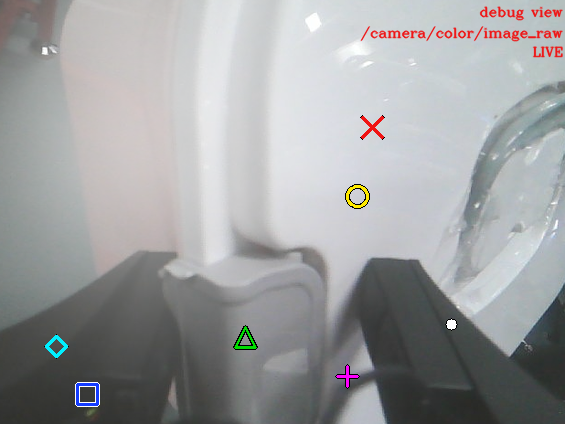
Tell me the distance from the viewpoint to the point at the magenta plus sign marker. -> About 13.1 cm.
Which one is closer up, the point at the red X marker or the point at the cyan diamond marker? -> I'd say the point at the cyan diamond marker.
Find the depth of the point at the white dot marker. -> Maybe 8.6 cm.
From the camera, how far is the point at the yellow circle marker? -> Looks like 10.8 cm.
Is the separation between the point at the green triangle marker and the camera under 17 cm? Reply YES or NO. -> YES
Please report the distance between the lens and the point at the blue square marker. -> 7.3 cm or so.
